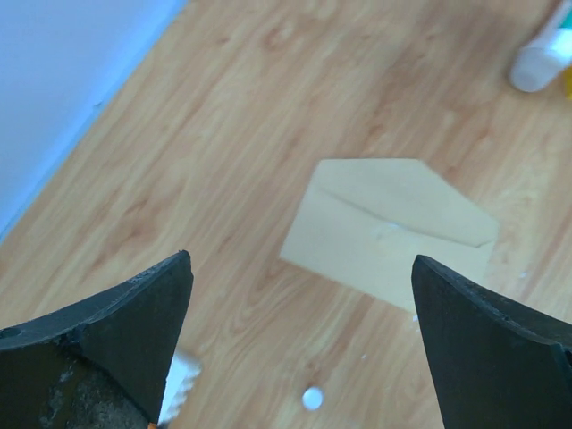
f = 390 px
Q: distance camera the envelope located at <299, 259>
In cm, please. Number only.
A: 44.9
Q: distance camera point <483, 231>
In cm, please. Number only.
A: 42.0
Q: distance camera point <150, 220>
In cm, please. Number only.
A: 49.5
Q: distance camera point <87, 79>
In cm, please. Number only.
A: 52.7
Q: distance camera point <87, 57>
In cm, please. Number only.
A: 51.1
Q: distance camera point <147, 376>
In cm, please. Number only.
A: 10.9
